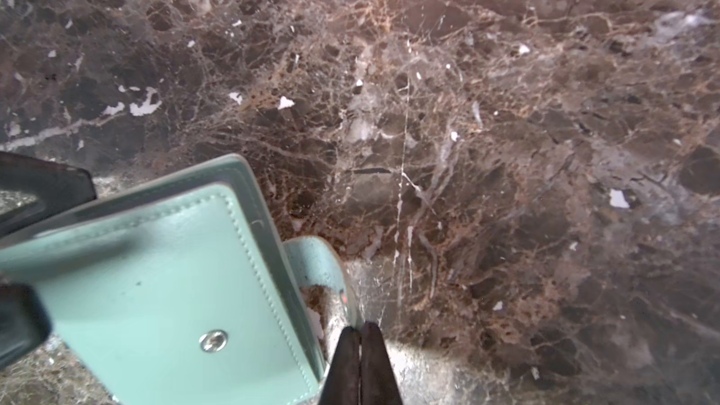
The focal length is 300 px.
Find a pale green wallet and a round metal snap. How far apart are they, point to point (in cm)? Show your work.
Pale green wallet: pixel (163, 272), depth ~ 9.5 cm
Round metal snap: pixel (214, 340), depth ~ 10.7 cm
Difference in the image plane ~ 2.8 cm
Depth difference = 10.7 - 9.5 = 1.2 cm
Total distance = sqrt(difference in the image plane**2 + depth difference**2) = sqrt(2.8**2 + 1.2**2) = 3.0 cm
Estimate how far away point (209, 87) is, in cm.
16.3
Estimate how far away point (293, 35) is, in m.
0.154
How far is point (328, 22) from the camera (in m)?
0.151
